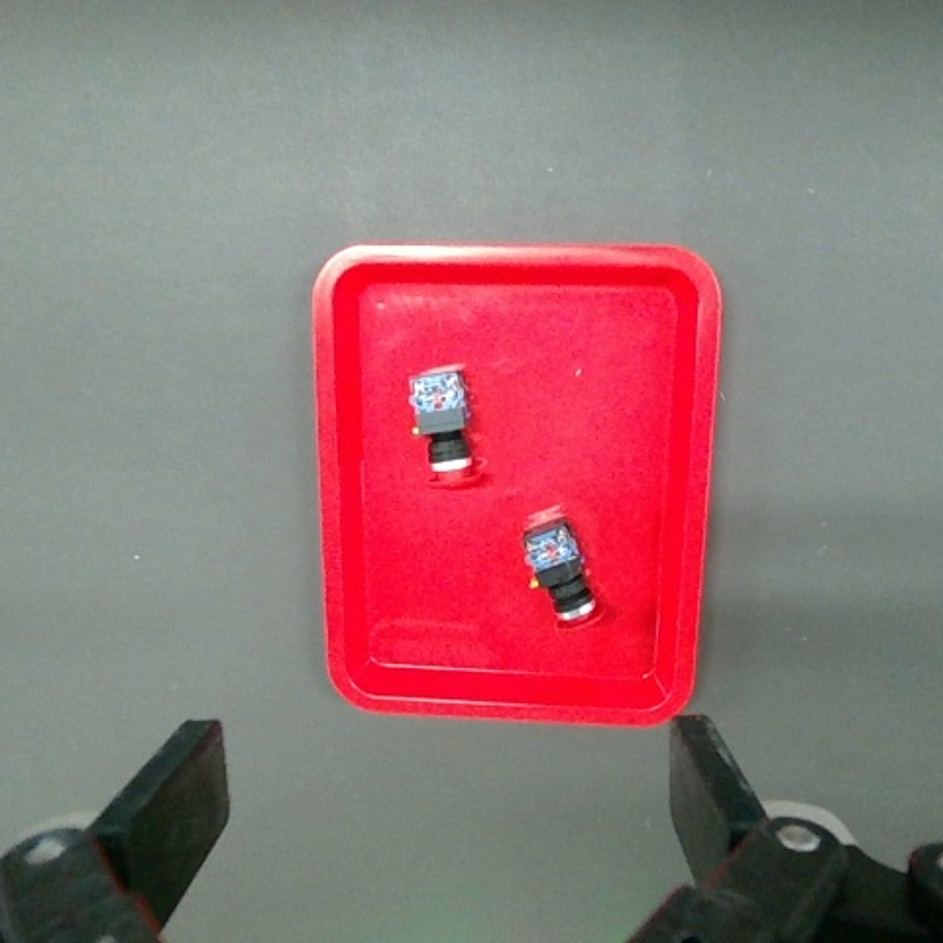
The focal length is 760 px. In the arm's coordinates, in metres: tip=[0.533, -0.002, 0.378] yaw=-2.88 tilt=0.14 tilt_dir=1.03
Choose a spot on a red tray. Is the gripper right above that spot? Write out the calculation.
Red tray: at (358, 494)
Going straight down, the gripper lands at: (537, 468)
Gap right in the image: about -0.130 m
Gap up in the image: about -0.018 m
Image right, in the arm's axes = (cos(yaw), sin(yaw)) = (cos(-2.88), sin(-2.88)) = (-0.966, -0.259)
Image up, in the arm's axes = (-sin(yaw), cos(yaw)) = (0.259, -0.966)
Move = gap right * image right + gap up * image up = -0.130 * (-0.966, -0.259) + (-0.018) * (0.259, -0.966) = (0.121, 0.051) m
New position = tip + move = (0.533, -0.002) + (0.121, 0.051) = (0.654, 0.049) m
Distance to move = sqrt(0.121^2 + 0.051^2) = 0.131 m
Lined up (within 0.02 m)? 0.131 >= 0.02, so no
